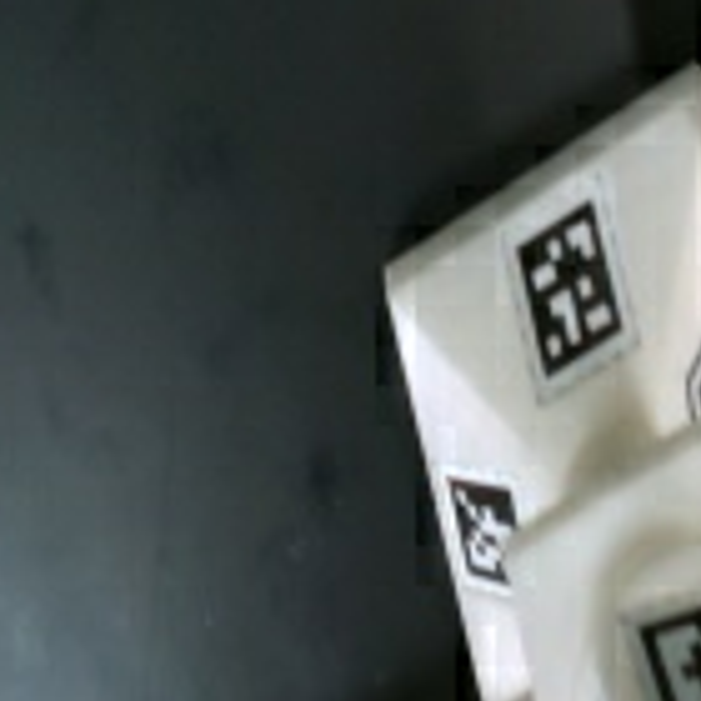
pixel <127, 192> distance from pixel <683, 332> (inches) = 5
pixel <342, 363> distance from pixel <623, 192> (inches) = 3
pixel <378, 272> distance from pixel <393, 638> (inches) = 3
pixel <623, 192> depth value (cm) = 19
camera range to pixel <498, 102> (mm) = 196
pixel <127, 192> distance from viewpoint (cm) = 20
